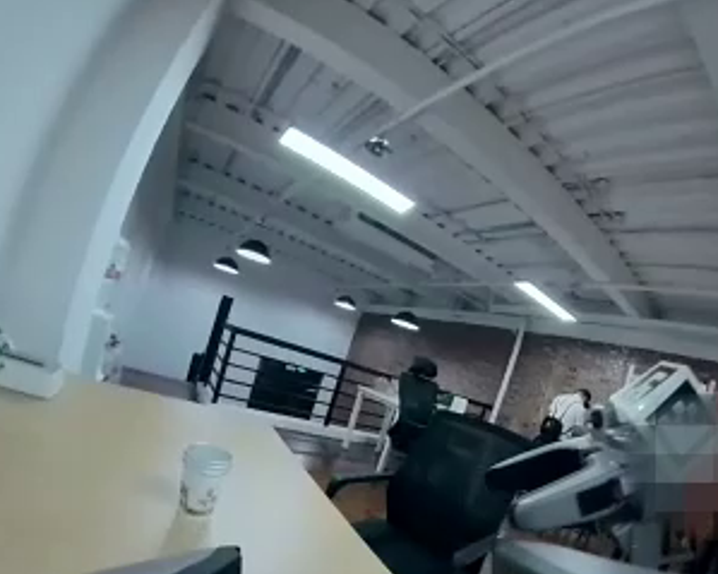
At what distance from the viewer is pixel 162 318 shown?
190.72 inches

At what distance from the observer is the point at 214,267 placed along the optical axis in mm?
5185

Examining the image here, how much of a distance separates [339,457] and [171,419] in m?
2.97

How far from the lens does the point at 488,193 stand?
351.1 centimetres

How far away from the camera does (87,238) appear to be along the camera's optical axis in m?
1.22

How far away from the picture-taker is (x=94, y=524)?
13.81 inches

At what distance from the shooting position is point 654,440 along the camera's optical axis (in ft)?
0.69

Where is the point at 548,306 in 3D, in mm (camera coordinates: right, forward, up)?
(2232, 4010, -171)

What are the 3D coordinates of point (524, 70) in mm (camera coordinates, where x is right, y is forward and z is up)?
(1006, 2053, 1372)

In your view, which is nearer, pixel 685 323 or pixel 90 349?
pixel 90 349

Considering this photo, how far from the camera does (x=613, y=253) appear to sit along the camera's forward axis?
128.31 inches

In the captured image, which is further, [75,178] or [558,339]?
[558,339]

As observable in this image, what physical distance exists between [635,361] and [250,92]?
5.15 metres

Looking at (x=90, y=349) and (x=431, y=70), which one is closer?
(x=90, y=349)

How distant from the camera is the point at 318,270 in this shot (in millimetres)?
5265

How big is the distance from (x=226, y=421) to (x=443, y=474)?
829 mm

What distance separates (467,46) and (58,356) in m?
2.65

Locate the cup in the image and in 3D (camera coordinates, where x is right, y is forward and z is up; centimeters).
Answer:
[205, 481], at (-23.2, 46.1, -28.2)
